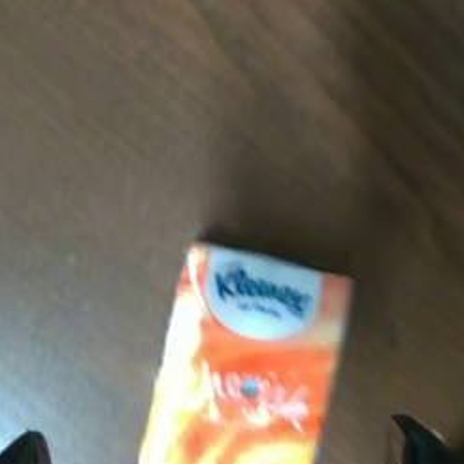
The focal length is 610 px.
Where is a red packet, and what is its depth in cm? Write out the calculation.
Pixel: (257, 323)
Edge pixels: (163, 362), (327, 398)
Size in pixels = √((327 - 163)² + (398 - 362)²) = 168 px
Actual size ≈ 5.2 cm
Distance from the camera = focal length · actual size / size in pixels = 610 · 5.2 / 168 = 18.9 cm
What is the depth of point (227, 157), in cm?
21.8
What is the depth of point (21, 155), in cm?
20.9
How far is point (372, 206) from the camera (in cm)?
22.3
